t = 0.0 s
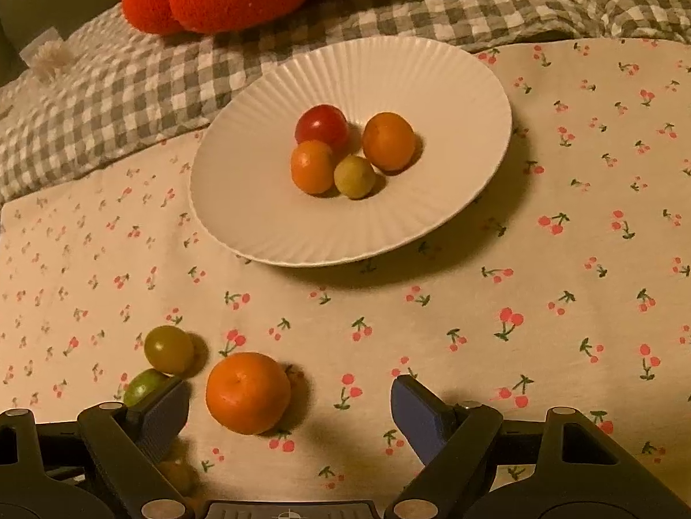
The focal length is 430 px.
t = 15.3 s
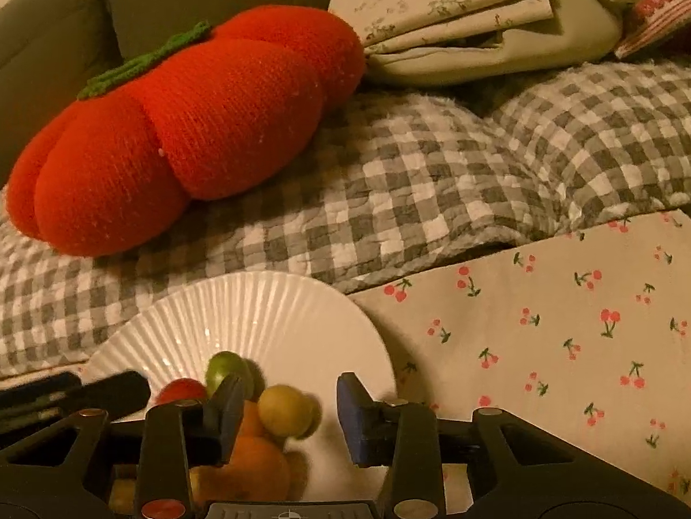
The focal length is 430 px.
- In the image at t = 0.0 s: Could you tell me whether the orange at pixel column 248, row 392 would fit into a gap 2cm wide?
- No.
